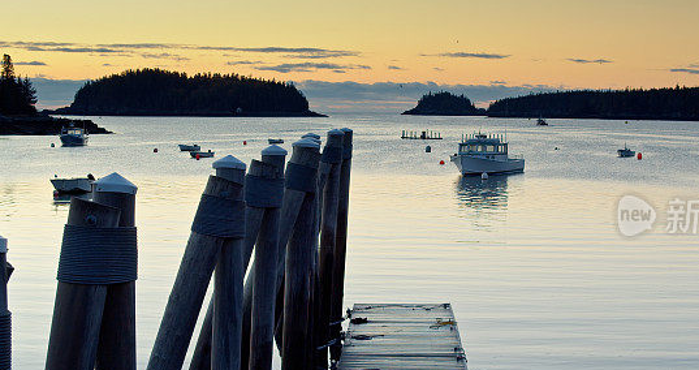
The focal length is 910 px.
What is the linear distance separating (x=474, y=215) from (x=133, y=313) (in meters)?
40.9

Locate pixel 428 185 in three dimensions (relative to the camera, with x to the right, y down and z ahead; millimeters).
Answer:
(5671, 49, 64798)

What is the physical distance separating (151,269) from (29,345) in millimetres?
9018

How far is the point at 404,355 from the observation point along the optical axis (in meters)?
12.1

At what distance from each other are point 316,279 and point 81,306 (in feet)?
26.5

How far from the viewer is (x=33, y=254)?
29552mm

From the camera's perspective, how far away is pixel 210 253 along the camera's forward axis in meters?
6.23

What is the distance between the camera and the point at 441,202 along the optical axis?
5167cm

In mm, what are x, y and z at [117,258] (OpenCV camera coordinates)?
(-1122, 358, 4452)

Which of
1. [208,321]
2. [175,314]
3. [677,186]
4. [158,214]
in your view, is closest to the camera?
[175,314]

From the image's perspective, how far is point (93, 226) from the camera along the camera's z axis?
4431 millimetres

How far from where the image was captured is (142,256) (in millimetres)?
28704

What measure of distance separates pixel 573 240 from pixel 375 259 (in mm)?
10566

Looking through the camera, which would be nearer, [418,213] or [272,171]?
[272,171]

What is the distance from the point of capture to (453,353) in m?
12.1

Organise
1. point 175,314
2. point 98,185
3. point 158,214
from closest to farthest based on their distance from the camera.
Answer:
point 98,185
point 175,314
point 158,214

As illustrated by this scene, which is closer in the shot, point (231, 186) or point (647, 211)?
point (231, 186)

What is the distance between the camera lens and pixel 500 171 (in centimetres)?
7489

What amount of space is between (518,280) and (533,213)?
2112cm

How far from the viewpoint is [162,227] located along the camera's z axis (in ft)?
121

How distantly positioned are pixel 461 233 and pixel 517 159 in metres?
41.9

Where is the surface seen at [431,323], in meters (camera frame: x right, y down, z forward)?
(1.29, 2.18, 14.20)

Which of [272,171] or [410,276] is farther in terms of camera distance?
[410,276]
